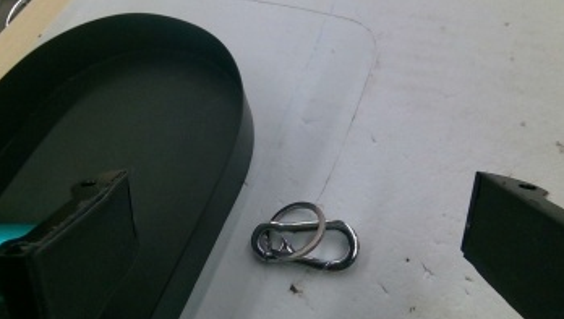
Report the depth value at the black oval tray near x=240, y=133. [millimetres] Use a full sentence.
Looking through the camera, the black oval tray near x=240, y=133 is about 165 mm away.
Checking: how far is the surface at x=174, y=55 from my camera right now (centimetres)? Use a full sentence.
The distance from the camera to the surface at x=174, y=55 is 22.6 cm.
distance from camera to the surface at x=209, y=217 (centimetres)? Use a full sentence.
The depth of the surface at x=209, y=217 is 15.4 cm.
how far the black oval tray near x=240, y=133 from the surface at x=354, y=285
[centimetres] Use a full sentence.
The distance of the black oval tray near x=240, y=133 from the surface at x=354, y=285 is about 8.6 cm.
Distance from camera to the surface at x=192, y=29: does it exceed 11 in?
No
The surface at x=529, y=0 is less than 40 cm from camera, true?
Yes
